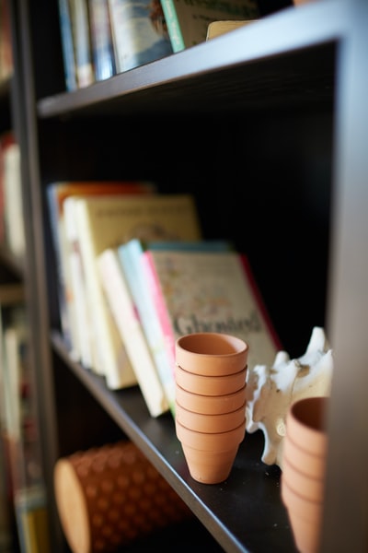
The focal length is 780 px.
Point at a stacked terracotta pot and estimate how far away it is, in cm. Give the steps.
Position in the image: (210, 403)
Endpoints: (210, 333), (210, 482)
Size in the image = 482 − 333 = 149 px
Actual size ≈ 12.2 cm
Distance = focal length × actual size ÷ size in the image = 780 × 12.2 ÷ 149 = 63.9 cm
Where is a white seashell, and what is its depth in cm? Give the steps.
Position in the image: (286, 391)
Endpoints: (262, 459), (323, 330)
Size in the image = √((323 − 262)² + (459 − 330)²) = 143 px
Actual size ≈ 12.1 cm
Distance = focal length × actual size ÷ size in the image = 780 × 12.1 ÷ 143 = 66.0 cm
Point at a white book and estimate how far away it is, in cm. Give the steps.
Position in the image: (131, 331)
Endpoints: (105, 250), (160, 414)
Size in the image = √((160 − 105)² + (414 − 250)²) = 173 px
Actual size ≈ 18.0 cm
Distance = focal length × actual size ÷ size in the image = 780 × 18.0 ÷ 173 = 81.2 cm
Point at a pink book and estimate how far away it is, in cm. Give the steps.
Position in the image: (210, 300)
Endpoints: (143, 259), (280, 344)
Size in the image = √((280 − 143)² + (344 − 259)²) = 161 px
Actual size ≈ 16.7 cm
Distance = focal length × actual size ÷ size in the image = 780 × 16.7 ÷ 161 = 80.9 cm
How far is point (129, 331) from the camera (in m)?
0.808
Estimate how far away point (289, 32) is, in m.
0.509
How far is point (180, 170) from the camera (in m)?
1.073
